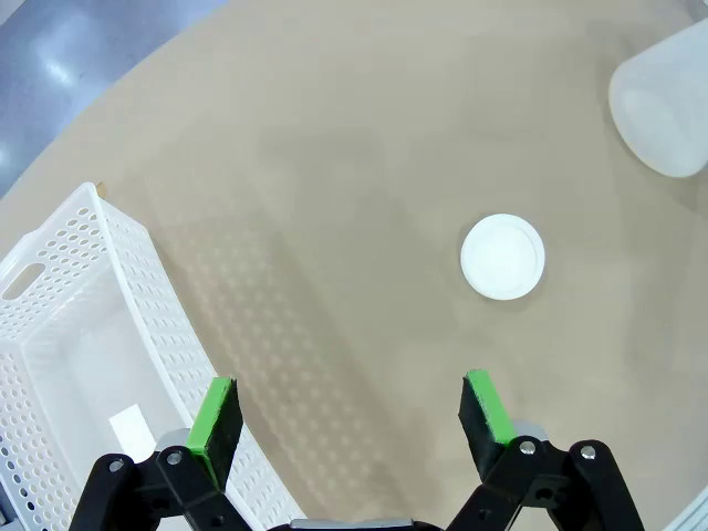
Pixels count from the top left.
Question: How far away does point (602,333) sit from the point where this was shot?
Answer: That's 23.6 centimetres.

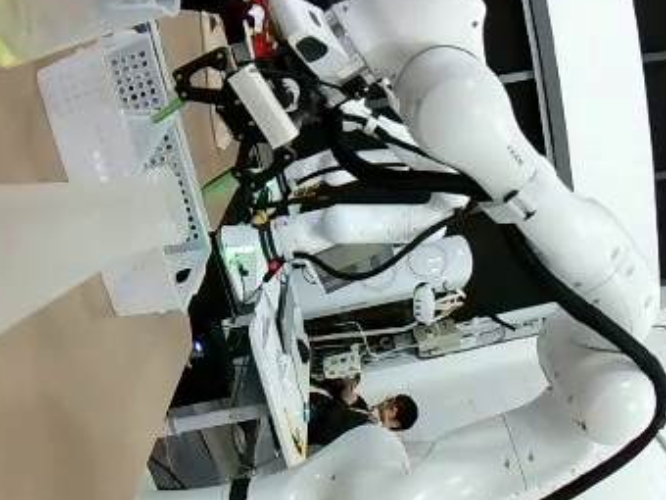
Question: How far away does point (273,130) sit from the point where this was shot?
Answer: That's 61.1 centimetres.

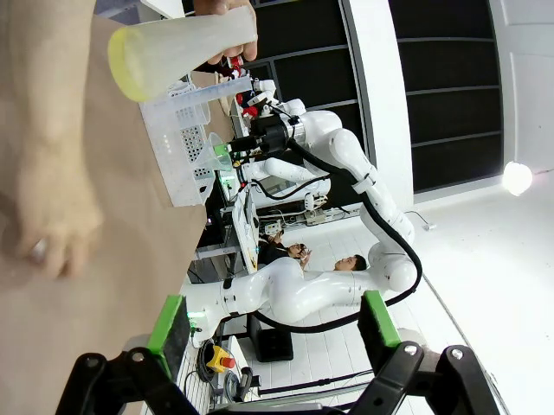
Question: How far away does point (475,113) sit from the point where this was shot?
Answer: That's 441.1 centimetres.

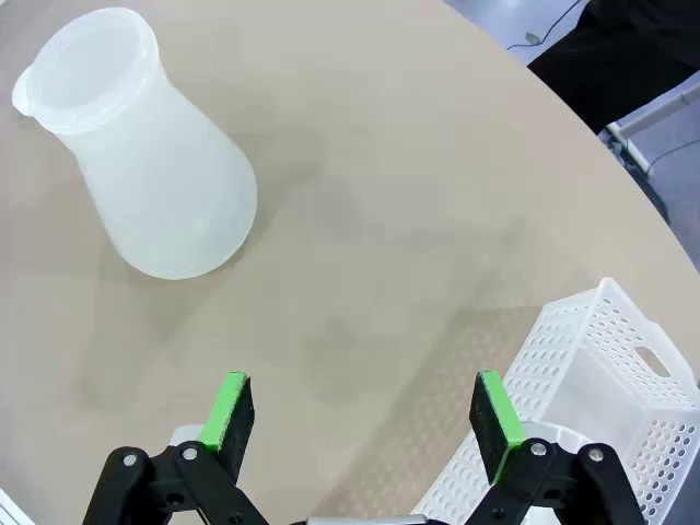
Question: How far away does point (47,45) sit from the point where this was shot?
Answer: That's 8.7 centimetres.

